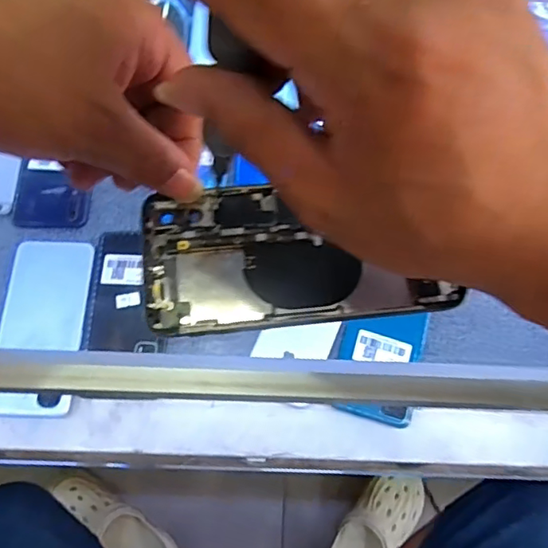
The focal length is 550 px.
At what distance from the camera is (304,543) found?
40.75 inches

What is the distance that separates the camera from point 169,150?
230 millimetres

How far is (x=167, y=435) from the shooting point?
490 mm

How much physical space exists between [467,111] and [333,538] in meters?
1.051

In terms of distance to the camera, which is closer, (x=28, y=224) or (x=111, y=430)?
(x=111, y=430)

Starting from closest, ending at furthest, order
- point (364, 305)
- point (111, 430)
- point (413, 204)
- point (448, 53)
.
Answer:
point (448, 53) → point (413, 204) → point (364, 305) → point (111, 430)

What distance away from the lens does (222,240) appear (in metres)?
0.250

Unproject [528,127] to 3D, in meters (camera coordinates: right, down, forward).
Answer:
(0.065, -0.037, 0.142)

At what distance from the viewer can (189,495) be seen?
3.398 feet

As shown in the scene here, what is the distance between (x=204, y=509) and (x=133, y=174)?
3.091 ft

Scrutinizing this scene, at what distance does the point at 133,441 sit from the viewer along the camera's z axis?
485 mm

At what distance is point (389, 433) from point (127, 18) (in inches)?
16.21

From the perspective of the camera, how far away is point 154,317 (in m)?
0.238

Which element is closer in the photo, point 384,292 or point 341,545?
point 384,292

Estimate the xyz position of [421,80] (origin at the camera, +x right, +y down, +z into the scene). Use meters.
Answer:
(0.033, -0.044, 0.125)

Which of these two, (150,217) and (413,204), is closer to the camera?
(413,204)

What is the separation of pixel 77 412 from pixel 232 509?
2.088 feet

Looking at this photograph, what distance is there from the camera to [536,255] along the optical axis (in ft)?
0.520

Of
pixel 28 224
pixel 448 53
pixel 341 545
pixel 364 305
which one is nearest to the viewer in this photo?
pixel 448 53

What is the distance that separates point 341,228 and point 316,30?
5.8 cm

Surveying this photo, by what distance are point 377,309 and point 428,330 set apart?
30.3cm

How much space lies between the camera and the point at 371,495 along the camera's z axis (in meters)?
1.011

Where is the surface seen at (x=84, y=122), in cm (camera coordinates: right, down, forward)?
(-6.8, -5.4, 19.6)
